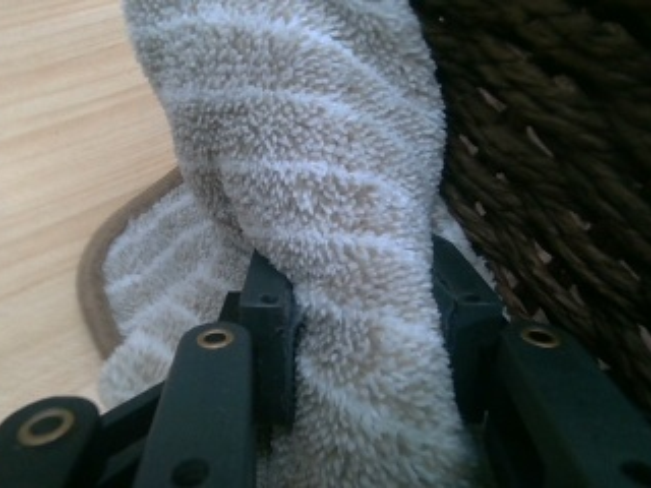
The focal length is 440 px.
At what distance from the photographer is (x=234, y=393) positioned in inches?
2.33

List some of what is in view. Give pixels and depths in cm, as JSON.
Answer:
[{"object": "striped towel", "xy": [318, 153], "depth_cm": 8.2}]

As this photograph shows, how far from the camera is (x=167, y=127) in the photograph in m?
0.17

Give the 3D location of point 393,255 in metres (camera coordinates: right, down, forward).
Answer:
(0.012, 0.002, 0.081)

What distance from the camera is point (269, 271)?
85 mm

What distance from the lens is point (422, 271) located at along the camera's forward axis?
8.2cm

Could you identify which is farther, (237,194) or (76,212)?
(76,212)

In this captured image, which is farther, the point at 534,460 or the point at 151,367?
the point at 151,367

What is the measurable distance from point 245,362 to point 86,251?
0.10m

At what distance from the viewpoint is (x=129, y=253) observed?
12.6cm

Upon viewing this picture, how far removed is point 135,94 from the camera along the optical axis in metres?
0.18

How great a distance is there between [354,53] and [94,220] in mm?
107

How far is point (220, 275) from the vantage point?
108 mm

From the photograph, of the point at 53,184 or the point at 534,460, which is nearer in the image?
the point at 534,460

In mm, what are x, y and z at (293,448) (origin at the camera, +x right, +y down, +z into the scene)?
(-6, 36, 78)

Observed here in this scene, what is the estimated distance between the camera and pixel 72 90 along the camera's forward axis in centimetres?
17.5

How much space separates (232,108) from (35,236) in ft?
0.32
